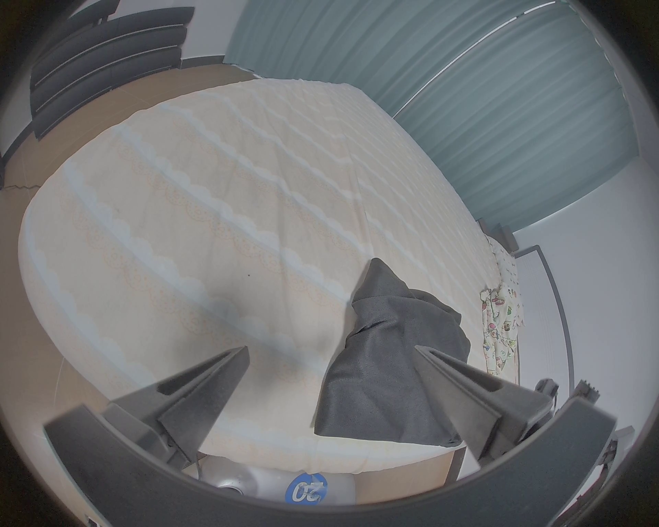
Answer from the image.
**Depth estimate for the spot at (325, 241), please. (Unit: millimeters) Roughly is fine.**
about 205 millimetres

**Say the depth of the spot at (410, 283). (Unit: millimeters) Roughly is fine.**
about 275 millimetres

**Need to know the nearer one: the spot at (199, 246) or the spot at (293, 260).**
the spot at (199, 246)

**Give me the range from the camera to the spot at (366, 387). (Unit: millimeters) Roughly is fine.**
about 145 millimetres

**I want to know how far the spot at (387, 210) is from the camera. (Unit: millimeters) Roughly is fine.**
about 316 millimetres

